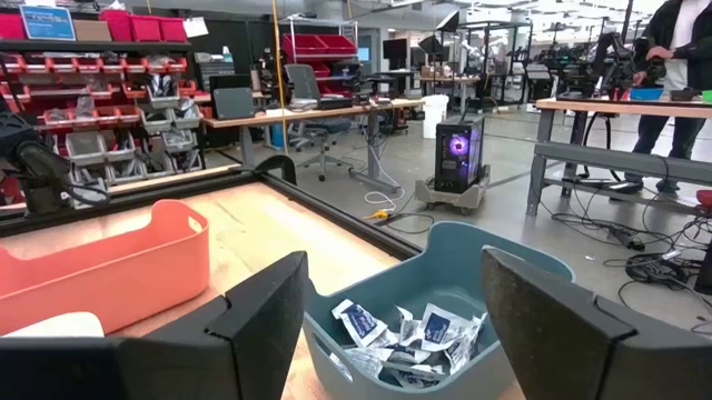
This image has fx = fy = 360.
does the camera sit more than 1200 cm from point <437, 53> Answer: No
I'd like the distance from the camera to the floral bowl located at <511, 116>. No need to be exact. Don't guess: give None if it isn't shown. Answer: None
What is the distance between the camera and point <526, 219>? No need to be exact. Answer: The distance from the camera to point <526, 219> is 264 cm.
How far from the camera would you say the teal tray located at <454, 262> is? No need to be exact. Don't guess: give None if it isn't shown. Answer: Looking through the camera, the teal tray located at <454, 262> is about 38 cm away.
